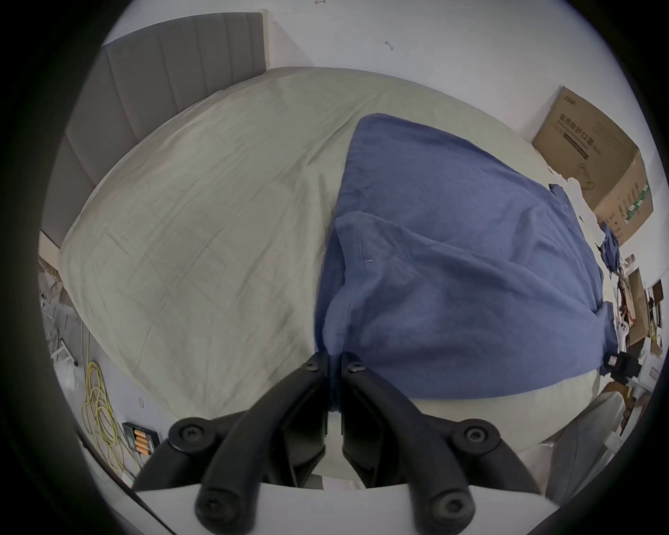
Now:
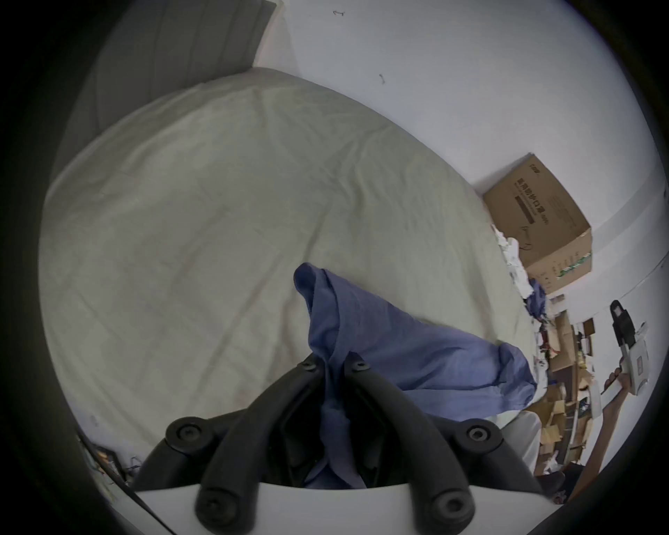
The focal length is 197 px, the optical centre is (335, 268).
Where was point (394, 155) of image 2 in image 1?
[418, 100]
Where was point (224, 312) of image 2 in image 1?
[229, 205]
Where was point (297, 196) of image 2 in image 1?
[310, 127]
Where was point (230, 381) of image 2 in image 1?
[219, 261]
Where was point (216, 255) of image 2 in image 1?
[232, 171]
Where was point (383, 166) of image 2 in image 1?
[405, 106]
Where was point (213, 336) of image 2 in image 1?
[215, 224]
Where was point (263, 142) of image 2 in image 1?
[279, 105]
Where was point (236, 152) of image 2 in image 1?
[255, 115]
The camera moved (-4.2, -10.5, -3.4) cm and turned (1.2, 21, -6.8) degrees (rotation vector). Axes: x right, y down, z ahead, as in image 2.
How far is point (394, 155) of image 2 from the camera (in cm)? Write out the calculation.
In image 1: (418, 100)
Lens distortion: too large to triangulate
Depth: about 47.7 cm
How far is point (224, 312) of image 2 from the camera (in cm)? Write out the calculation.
In image 1: (229, 205)
Lens distortion: too large to triangulate
Depth: about 14.7 cm
